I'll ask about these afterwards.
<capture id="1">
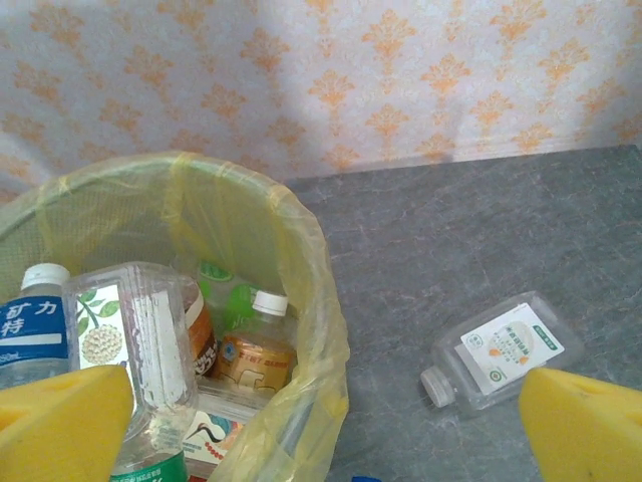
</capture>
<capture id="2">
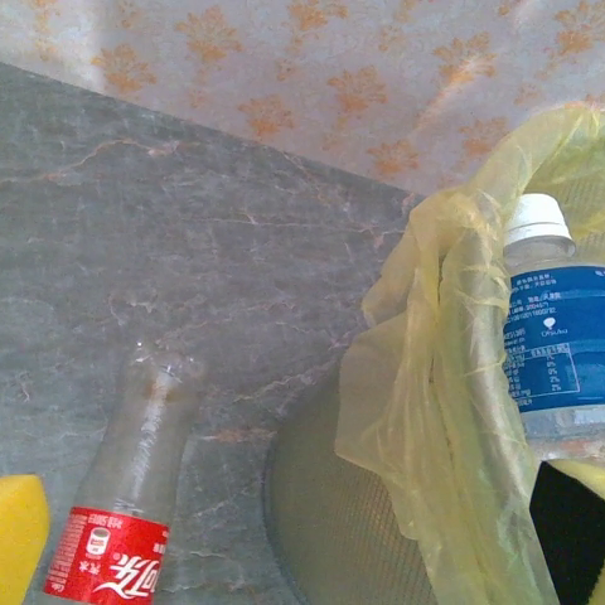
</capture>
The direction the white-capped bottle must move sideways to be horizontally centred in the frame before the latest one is right.
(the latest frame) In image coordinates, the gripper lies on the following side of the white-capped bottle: left.
